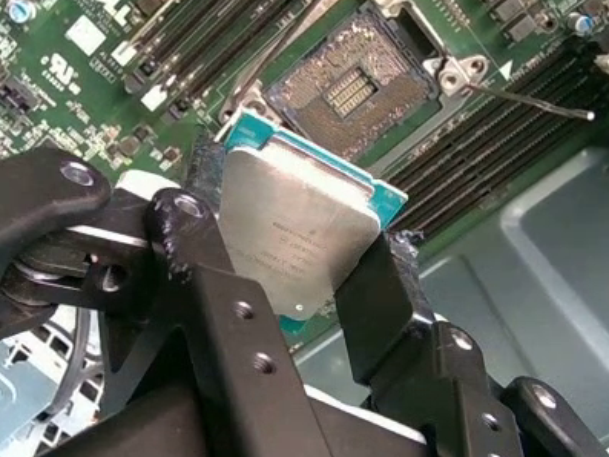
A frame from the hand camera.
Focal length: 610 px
1. Can you tell me whether pixel (134, 330) or pixel (513, 109) is closer to the camera? Reply in plain English.
Comparing how far pixel (134, 330) and pixel (513, 109) are from the camera, the nearer is pixel (134, 330).
2. What distance separates pixel (339, 186) from the camera, in meters? Reply in plain English.
Pixel (339, 186) sits 0.145 metres from the camera.
3. How much further from the camera does pixel (157, 249) appear to be than pixel (264, 456), in meters? Reply in plain English.
Subtracting the depth of pixel (264, 456) from that of pixel (157, 249) gives 0.039 metres.
4. distance camera pixel (490, 298)
Use meters. Reply in plain English.
The z-distance from the camera to pixel (490, 298) is 0.260 metres.
